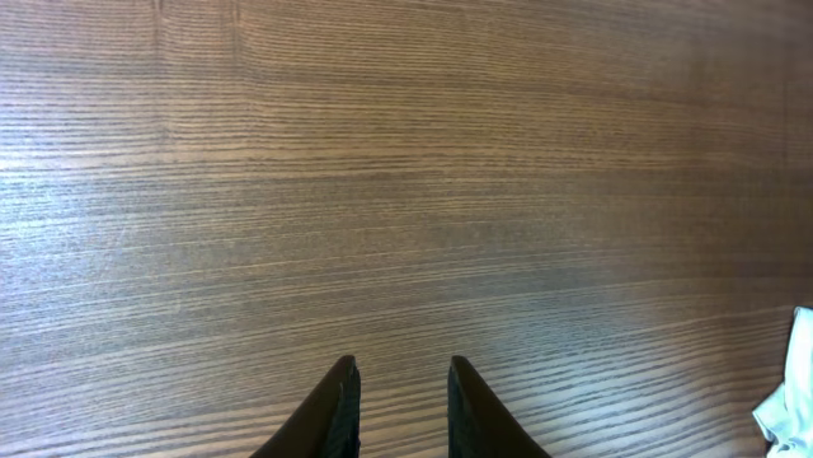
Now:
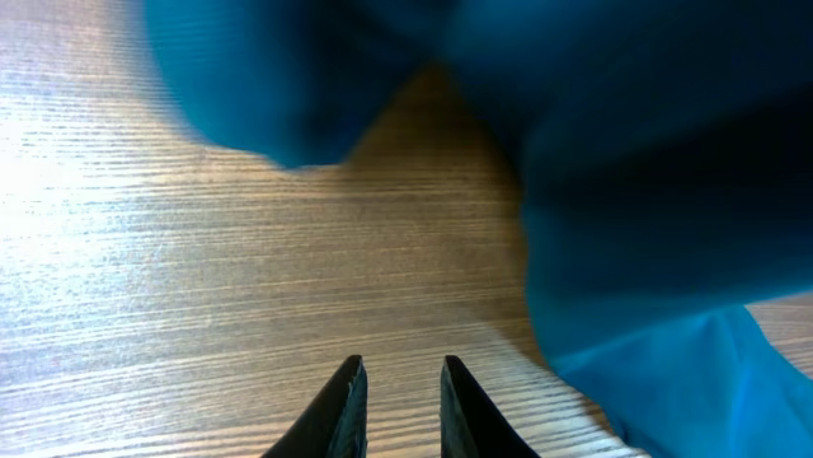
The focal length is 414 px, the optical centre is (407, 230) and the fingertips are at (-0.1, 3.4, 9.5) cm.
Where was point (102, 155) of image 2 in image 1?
[54, 135]
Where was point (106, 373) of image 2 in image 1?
[70, 363]
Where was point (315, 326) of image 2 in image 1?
[290, 309]
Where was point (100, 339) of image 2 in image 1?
[63, 328]
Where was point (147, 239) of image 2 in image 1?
[110, 223]
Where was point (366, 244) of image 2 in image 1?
[340, 224]
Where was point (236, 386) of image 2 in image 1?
[210, 372]
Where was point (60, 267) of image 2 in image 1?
[14, 255]
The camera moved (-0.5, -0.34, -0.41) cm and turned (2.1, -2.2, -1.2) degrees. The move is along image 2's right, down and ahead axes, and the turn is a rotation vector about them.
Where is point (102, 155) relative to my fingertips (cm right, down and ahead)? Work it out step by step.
Match in image 1: (54, 135)
Lens distortion: small
Without the rotation = (54, 135) rotated by (-2.1, 2.2, 1.2) degrees = (85, 147)
Shift in x = 85 - 102 = -17 px
Pixels from centre = 85 - 407 = -322 px
Depth = (focal length · move right - pixels from centre · move ahead) / shift = (414 · (-0.5) - (-322) · (-0.41)) / (-17) = (-207 - 132.02) / (-17) = -339.02 / (-17) = 19.9 cm
Right of the camera ≈ -14.9 cm
Down from the camera ≈ -3.6 cm
Offset = (right, down, depth) - fingertips = (-14.9, -3.6, 19.9) - (-0.1, 3.4, 9.5) = (-14.8, -7.0, 10.4) cm
Is that point where the fingertips would close? no
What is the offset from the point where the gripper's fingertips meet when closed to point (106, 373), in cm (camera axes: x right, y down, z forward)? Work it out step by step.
Match in image 1: (70, 363)
Lens distortion: small
Without the rotation = (70, 363) rotated by (-2.1, 2.2, 1.2) degrees = (89, 369)
Shift in x = 89 - 106 = -17 px
Pixels from centre = 89 - 407 = -318 px
Depth = (focal length · move right - pixels from centre · move ahead) / shift = (414 · (-0.5) - (-318) · (-0.41)) / (-17) = (-207 - 130.38) / (-17) = -337.38 / (-17) = 19.8 cm
Right of the camera ≈ -14.6 cm
Down from the camera ≈ 7.0 cm
Offset = (right, down, depth) - fingertips = (-14.6, 7.0, 19.8) - (-0.1, 3.4, 9.5) = (-14.5, 3.6, 10.3) cm
Is that point where the fingertips would close? no
